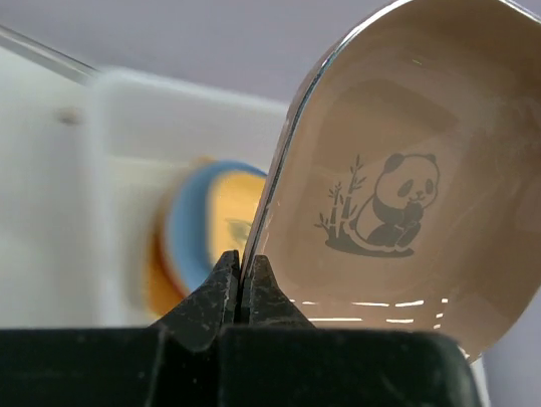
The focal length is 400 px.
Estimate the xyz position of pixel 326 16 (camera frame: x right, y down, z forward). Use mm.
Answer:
(62, -206, 442)

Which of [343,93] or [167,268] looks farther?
[167,268]

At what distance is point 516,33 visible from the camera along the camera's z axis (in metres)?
0.152

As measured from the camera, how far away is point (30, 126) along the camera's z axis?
1.431 feet

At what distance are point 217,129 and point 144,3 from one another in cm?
16.0

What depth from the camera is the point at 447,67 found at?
0.171m

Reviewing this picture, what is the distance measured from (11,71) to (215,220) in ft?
0.950

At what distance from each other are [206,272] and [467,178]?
0.284 metres

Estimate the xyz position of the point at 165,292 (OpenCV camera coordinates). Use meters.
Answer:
(-0.113, 0.096, 0.418)

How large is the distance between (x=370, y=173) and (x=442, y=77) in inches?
1.99

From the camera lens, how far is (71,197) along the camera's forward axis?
0.434m

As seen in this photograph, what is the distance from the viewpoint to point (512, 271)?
0.202m

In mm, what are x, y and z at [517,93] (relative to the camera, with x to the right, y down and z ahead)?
(110, -49, 179)

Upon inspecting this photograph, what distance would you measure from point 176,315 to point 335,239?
11.4 cm

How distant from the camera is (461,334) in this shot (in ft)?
0.676

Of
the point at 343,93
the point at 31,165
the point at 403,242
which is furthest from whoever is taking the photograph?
the point at 31,165

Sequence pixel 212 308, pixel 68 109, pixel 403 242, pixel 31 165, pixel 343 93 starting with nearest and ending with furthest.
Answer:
pixel 212 308 → pixel 343 93 → pixel 403 242 → pixel 31 165 → pixel 68 109

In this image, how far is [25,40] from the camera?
1.562 ft

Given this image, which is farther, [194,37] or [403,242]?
[194,37]

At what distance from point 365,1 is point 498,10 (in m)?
0.318

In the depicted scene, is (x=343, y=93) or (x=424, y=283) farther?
(x=424, y=283)

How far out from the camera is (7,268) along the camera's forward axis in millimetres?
371

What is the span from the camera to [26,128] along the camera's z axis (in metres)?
0.433
